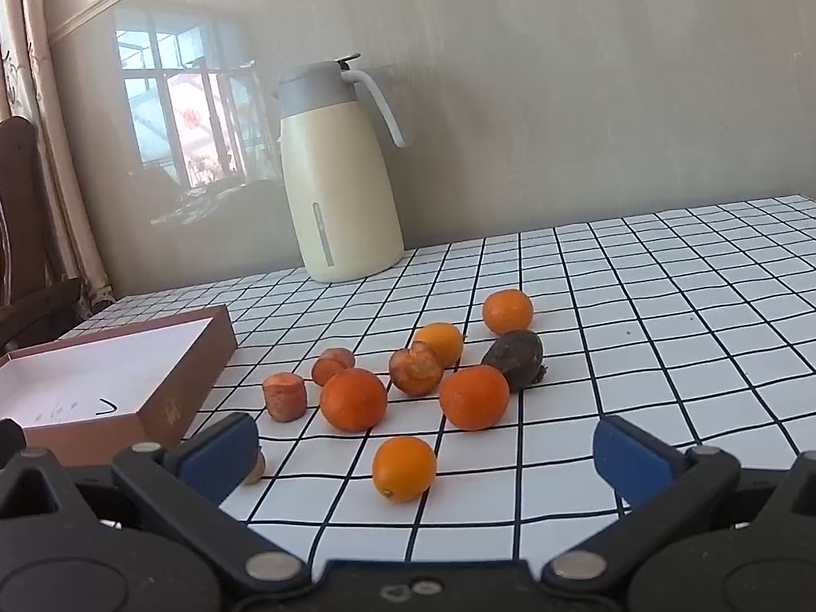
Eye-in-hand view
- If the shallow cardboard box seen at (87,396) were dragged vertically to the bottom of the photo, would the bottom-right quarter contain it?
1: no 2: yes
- 1
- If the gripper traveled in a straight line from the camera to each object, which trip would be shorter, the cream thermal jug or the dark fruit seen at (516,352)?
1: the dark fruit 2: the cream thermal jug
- 1
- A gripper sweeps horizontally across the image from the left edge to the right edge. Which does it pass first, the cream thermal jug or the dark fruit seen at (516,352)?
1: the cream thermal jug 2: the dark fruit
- 1
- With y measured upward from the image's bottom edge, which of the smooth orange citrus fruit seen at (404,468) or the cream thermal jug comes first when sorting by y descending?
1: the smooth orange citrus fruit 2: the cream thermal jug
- 2
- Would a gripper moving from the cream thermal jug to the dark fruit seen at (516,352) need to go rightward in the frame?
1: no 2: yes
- 2
